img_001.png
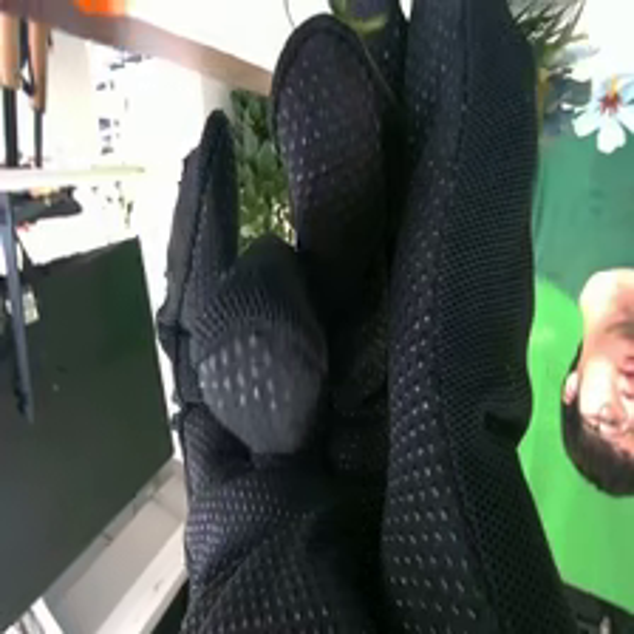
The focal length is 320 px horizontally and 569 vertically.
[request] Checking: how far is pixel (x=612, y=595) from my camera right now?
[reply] 1.2 meters.
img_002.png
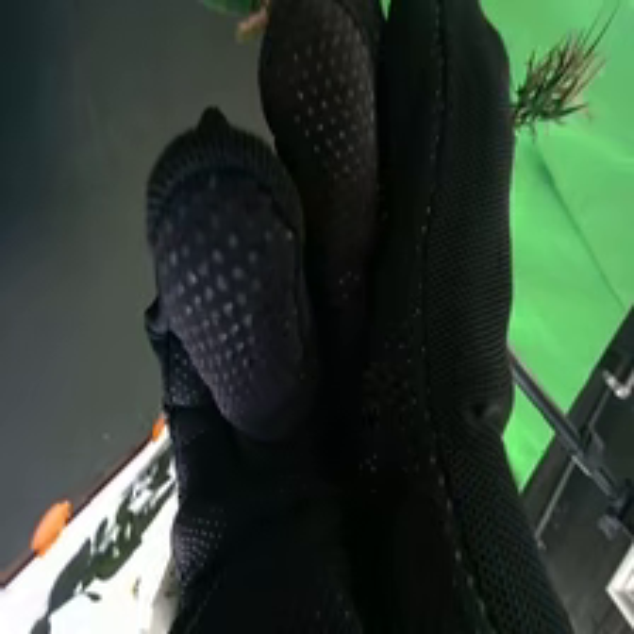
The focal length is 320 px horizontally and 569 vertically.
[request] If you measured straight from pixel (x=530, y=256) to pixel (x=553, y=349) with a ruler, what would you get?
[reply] 0.2 meters.
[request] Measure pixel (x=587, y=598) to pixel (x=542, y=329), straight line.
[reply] 0.9 meters.
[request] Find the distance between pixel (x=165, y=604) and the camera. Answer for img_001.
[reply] 2.0 meters.
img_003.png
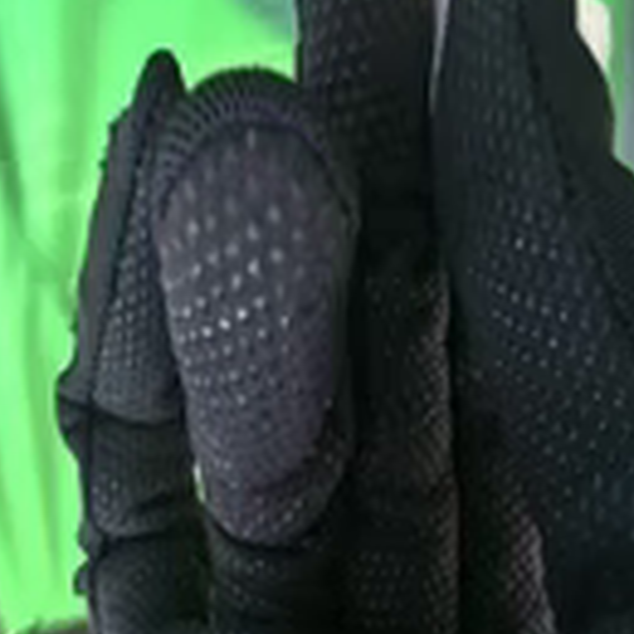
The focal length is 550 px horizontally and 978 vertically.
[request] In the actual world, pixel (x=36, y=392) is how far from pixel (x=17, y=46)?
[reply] 0.3 meters.
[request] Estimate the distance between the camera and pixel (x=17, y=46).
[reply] 0.9 meters.
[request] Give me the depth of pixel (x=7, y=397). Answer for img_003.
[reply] 1.0 meters.
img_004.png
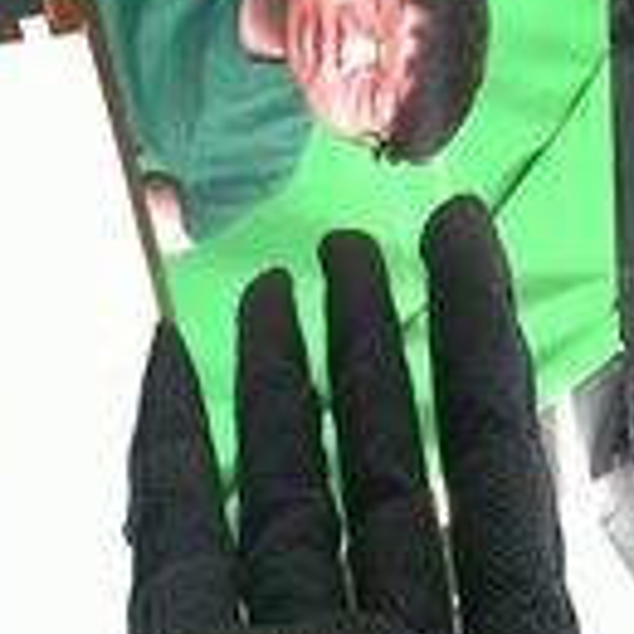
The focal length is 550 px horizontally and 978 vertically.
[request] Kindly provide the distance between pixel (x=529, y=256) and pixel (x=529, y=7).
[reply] 0.3 meters.
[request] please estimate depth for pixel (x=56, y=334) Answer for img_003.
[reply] 1.0 meters.
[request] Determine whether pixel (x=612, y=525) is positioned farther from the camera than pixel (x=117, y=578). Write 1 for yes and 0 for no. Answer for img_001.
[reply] 0
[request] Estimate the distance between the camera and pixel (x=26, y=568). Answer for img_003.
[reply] 1.1 meters.
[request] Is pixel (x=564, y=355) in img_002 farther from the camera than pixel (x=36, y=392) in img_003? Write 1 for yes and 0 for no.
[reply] 1
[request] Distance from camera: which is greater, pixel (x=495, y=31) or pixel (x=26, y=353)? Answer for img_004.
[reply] Pixel (x=495, y=31).
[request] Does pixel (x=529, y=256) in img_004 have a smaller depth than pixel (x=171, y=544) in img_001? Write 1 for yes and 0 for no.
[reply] 1
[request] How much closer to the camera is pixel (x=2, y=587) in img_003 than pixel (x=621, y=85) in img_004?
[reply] 1.0 meters.
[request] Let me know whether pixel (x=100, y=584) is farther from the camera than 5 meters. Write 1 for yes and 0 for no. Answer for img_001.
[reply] 0
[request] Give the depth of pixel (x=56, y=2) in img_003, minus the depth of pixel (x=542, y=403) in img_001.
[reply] -0.2 meters.
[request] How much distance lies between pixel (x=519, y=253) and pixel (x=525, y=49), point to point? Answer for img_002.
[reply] 0.4 meters.
